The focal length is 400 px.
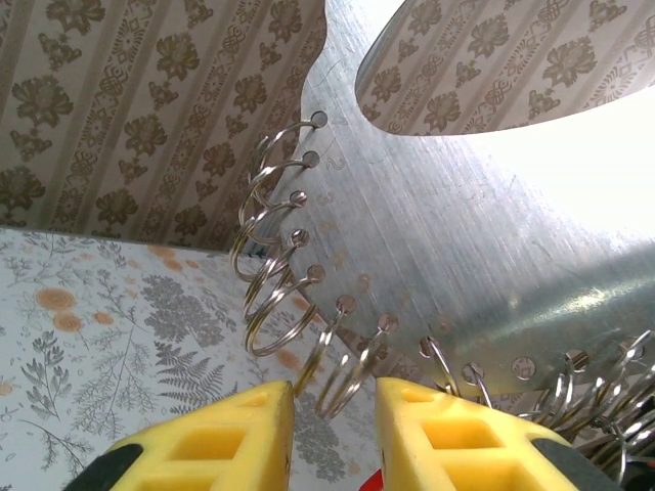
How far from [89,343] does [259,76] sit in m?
0.510

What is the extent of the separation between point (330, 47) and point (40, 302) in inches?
19.26

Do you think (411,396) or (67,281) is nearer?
(411,396)

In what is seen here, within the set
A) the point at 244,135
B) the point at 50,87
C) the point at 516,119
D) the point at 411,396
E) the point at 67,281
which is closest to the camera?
the point at 411,396

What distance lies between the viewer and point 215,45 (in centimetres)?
63.1

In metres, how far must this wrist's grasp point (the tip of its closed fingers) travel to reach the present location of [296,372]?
0.505

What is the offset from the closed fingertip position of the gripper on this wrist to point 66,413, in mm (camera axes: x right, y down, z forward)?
(-236, 114, 258)

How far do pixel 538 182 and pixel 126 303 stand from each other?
540 mm

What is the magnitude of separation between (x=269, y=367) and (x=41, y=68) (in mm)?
497

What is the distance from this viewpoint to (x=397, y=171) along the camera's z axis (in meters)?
0.087

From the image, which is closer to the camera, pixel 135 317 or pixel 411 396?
pixel 411 396

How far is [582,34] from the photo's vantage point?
1.853 feet

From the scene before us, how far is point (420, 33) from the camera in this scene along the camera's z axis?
0.730 meters

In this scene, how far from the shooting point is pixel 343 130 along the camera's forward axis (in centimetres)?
9.1

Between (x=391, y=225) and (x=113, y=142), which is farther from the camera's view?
(x=113, y=142)

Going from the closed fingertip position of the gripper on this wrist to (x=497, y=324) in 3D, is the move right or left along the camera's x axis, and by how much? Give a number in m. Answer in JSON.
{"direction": "right", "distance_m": 0.032}

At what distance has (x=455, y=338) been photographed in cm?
8.1

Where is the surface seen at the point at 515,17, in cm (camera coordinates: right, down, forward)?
(29.2, -35.9, 62.3)

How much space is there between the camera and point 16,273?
1.511 ft

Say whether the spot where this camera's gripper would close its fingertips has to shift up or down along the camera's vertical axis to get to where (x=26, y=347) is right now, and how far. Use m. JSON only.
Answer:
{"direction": "down", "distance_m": 0.064}

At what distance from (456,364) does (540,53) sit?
671mm

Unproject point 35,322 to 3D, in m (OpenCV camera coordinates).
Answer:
(-0.311, 0.082, 0.416)

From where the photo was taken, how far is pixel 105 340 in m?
0.445

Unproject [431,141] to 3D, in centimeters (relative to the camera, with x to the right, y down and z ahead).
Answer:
(2.2, -2.2, 8.5)

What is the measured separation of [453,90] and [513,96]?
10.3 cm

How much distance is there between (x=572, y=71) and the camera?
570 mm

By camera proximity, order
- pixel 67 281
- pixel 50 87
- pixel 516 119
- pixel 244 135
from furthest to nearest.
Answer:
1. pixel 244 135
2. pixel 516 119
3. pixel 50 87
4. pixel 67 281
